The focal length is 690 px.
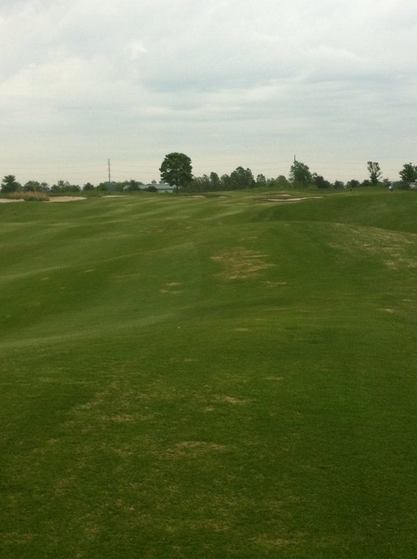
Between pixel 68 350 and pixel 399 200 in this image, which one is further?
pixel 399 200

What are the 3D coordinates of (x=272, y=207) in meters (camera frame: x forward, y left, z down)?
(72.89, -6.81, -7.63)

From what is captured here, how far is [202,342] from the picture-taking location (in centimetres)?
1803

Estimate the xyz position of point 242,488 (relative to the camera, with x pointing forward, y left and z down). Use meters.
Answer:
(10.16, -0.51, 3.07)

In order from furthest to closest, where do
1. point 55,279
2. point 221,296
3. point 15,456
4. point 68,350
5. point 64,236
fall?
point 64,236, point 55,279, point 221,296, point 68,350, point 15,456

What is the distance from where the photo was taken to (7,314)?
29159mm

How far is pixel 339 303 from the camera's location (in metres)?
25.9

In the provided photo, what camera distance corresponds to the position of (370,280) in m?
31.9

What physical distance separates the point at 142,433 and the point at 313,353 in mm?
6560

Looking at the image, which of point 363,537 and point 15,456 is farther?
point 15,456

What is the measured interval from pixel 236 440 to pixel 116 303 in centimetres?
1852

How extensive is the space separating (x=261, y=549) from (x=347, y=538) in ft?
3.82

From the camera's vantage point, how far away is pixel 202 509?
31.5ft

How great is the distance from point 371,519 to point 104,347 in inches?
381

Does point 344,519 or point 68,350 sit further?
point 68,350

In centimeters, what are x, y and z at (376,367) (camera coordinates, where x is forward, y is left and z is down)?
(1602, -396, 208)

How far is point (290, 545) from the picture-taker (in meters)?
8.79

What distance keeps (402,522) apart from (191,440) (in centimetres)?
379

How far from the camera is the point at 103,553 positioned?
860 centimetres

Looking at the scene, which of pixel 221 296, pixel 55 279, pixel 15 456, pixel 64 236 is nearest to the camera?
pixel 15 456

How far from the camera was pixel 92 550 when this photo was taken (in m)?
8.65

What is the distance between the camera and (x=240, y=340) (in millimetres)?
18205

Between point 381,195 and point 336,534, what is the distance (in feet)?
220
